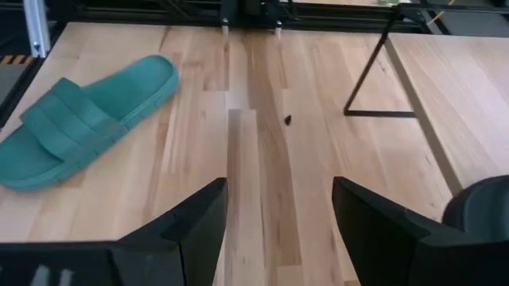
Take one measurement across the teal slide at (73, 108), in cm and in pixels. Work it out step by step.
True size ~ 10.4 cm
Endpoints: (54, 84), (107, 149)
Size in the image = sqrt((107 - 54)**2 + (149 - 84)**2) = 84 px
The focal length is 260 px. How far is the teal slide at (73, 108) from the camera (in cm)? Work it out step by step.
Distance from the camera = focal length * true size / size in the image = 260 * 10.4 / 84 = 32.2 cm
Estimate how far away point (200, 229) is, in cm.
7.0
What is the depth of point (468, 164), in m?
0.207
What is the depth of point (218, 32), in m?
0.519
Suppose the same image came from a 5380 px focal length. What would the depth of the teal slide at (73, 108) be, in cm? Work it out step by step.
Distance from the camera = focal length * true size / size in the image = 5380 * 10.4 / 84 = 666.1 cm
